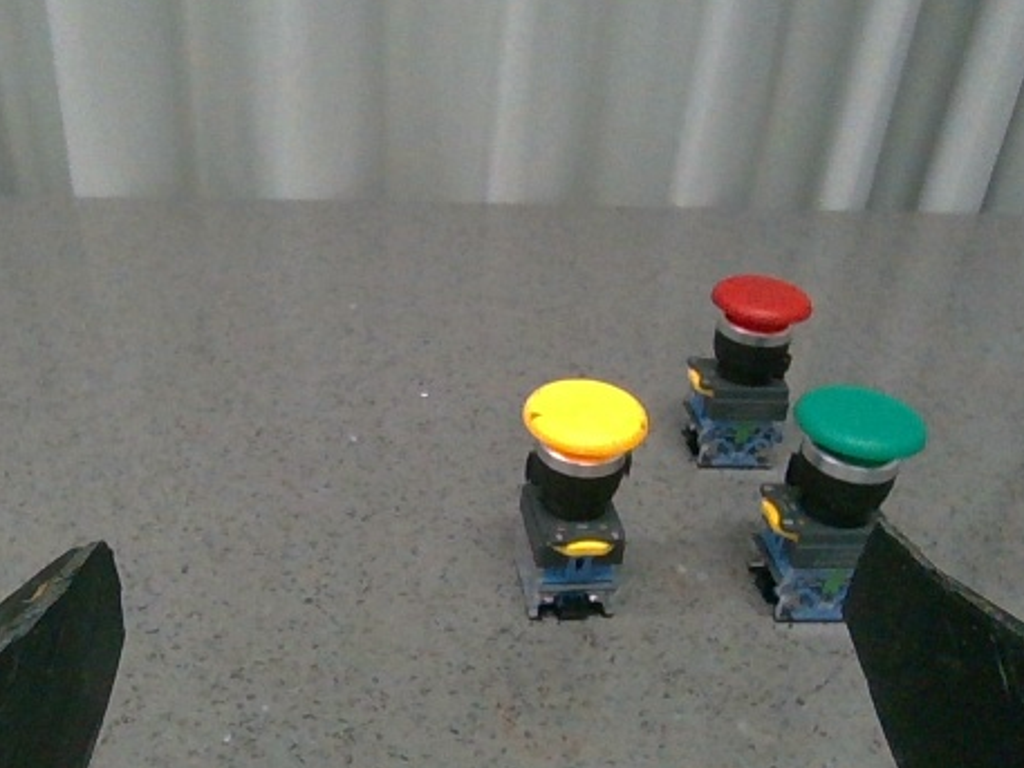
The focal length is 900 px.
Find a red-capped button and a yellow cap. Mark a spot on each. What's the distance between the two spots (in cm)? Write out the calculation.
Red-capped button: at (760, 305), depth ≈ 35.1 cm
Yellow cap: at (581, 417), depth ≈ 27.8 cm
Difference across the image ≈ 9.6 cm
Depth difference = 35.1 - 27.8 = 7.3 cm
Distance = sqrt(difference across the image^2 + depth difference^2) = sqrt(9.6^2 + 7.3^2) = 12.1 cm
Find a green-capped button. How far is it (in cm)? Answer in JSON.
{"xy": [854, 424], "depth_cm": 27.7}
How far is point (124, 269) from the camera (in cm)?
57.4
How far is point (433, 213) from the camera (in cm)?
67.6
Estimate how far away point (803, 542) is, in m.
0.29
